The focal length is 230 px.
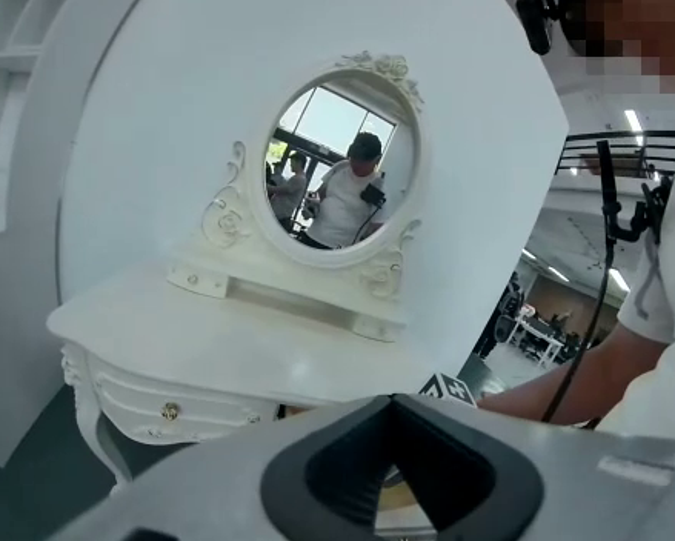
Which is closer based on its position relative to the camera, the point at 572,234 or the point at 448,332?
the point at 448,332

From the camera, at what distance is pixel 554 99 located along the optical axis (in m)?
0.716

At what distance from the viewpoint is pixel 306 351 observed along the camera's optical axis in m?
0.579

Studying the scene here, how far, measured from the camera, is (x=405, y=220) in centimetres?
78.5

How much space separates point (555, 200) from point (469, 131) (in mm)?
3061

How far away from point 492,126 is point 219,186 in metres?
1.016

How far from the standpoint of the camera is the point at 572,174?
209.8cm

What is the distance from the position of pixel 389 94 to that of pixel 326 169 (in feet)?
1.101

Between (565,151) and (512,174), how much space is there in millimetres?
3505

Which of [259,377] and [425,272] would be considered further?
[425,272]

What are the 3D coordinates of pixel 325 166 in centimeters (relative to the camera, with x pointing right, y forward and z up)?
(-4.6, 72.3, 33.2)

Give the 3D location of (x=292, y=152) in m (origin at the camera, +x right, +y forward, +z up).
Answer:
(-0.145, 0.690, 0.362)

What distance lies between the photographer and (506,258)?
3.080 ft

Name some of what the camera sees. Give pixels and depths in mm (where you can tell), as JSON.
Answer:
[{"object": "dressing table", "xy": [194, 326], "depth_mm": 499}, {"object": "oval mirror", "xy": [342, 172]}]

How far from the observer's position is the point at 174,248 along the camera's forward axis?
27.12 inches

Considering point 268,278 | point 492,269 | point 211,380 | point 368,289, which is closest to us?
point 211,380

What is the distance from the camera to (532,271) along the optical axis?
4.691 metres

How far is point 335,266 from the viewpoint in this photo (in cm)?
77.5
